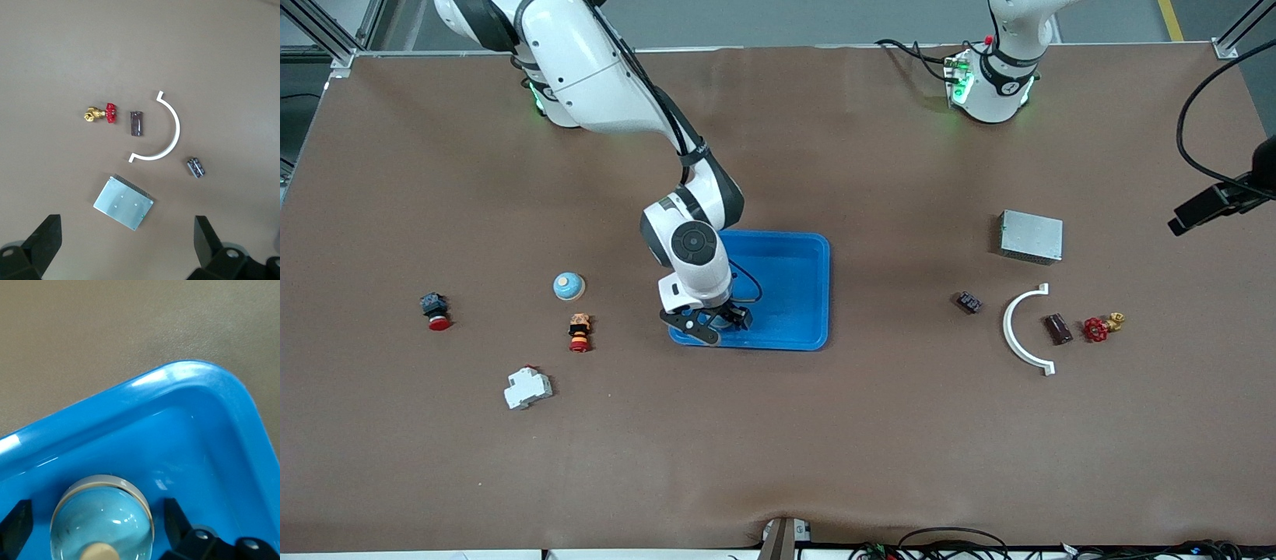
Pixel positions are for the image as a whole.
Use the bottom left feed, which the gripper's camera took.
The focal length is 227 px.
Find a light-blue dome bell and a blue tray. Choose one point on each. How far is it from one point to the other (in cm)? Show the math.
Light-blue dome bell: at (115, 504), depth ≈ 12.3 cm
Blue tray: at (100, 405), depth ≈ 11.6 cm
Offset in the image plane ≈ 5.4 cm
Depth offset = 12.3 − 11.6 = 0.7 cm
Distance = √(offset in the image plane² + depth offset²) = √(5.4² + 0.7²) = 5.4 cm
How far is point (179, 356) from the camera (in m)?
0.147
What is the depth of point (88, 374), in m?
0.148
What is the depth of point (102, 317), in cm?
14.6
